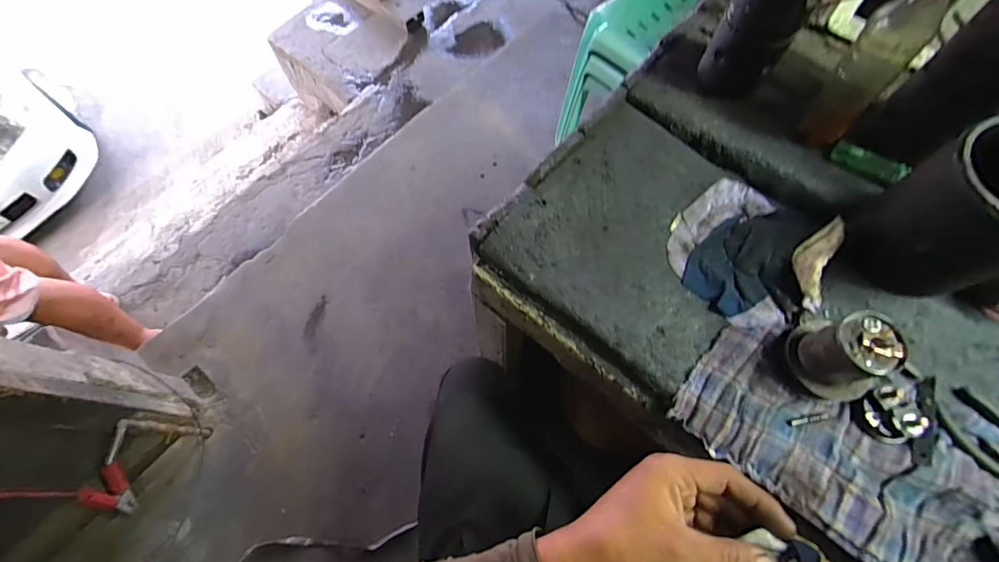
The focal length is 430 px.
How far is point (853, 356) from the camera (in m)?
0.334
